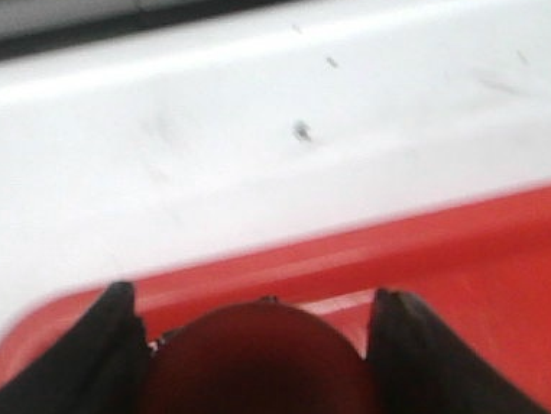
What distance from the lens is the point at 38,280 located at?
280 millimetres

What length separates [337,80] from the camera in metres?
0.303

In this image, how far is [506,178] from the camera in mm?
293

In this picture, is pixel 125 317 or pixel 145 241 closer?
pixel 125 317

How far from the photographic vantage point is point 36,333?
0.246 metres

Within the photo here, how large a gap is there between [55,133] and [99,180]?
0.092 ft

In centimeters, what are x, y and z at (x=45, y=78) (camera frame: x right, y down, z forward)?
(-9.8, -5.5, 30.1)

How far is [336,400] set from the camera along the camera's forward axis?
0.343 feet

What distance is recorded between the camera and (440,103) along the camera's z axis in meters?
0.301

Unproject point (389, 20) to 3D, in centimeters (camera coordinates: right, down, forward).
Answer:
(5.0, -8.2, 31.1)

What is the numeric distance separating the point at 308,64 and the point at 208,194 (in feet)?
0.237

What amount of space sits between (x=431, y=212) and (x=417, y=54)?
0.084 meters

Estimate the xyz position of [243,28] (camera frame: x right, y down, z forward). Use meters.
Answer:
(-0.014, -0.079, 0.309)

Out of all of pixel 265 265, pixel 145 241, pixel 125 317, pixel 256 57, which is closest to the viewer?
pixel 125 317

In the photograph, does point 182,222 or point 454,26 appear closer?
point 182,222

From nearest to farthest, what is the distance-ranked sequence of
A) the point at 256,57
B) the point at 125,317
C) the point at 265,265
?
the point at 125,317 < the point at 265,265 < the point at 256,57

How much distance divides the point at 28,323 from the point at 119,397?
0.159m

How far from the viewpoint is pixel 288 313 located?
109mm

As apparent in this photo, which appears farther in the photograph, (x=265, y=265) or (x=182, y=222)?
(x=182, y=222)

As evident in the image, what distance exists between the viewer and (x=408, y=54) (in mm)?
307

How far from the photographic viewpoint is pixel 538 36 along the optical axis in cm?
31.0

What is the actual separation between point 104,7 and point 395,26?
12.5 centimetres

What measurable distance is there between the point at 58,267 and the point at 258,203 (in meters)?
0.083
